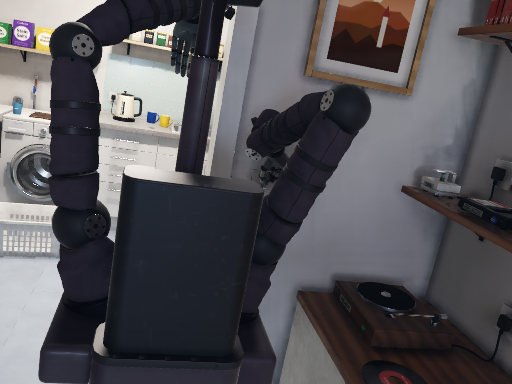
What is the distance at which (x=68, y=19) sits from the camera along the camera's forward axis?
12.987ft

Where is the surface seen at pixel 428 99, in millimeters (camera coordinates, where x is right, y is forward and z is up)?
(562, 1546, 302)

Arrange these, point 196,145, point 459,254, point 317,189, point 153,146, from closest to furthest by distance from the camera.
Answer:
point 196,145
point 317,189
point 459,254
point 153,146

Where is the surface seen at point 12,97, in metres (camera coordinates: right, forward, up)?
(-2.072, 4.035, 0.804)

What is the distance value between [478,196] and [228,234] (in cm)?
109.1

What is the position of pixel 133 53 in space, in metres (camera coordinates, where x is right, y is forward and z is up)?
(-1.067, 4.130, 1.206)

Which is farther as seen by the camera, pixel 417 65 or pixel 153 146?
pixel 153 146

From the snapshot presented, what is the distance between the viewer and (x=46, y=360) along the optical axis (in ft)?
2.79

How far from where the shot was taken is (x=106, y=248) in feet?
3.19

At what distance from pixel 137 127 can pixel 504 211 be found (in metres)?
3.01

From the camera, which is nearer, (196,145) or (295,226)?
(196,145)

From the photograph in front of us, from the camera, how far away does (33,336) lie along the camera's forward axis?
94.99 inches

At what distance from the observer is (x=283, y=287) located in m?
1.63

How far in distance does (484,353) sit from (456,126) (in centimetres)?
72.5

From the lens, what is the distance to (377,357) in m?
1.29

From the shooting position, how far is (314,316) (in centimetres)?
145.4

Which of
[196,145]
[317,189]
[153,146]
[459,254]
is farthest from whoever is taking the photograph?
[153,146]

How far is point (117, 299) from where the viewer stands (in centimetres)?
76.9

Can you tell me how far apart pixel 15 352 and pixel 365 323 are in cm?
176.3

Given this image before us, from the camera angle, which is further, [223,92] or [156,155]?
[156,155]

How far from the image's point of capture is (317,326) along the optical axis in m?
1.42

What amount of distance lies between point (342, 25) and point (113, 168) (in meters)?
2.77

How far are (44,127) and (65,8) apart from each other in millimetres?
1083
